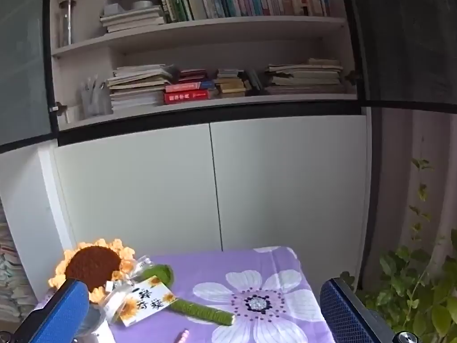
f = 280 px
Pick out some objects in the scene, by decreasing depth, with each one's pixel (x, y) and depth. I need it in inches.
1. stack of papers: [316, 75], 33.6 in
2. stack of papers: [131, 87], 32.1 in
3. red book: [169, 98], 31.2 in
4. stack of papers: [153, 16], 28.8 in
5. crochet sunflower: [99, 262], 21.5 in
6. sunflower greeting card: [149, 297], 19.4 in

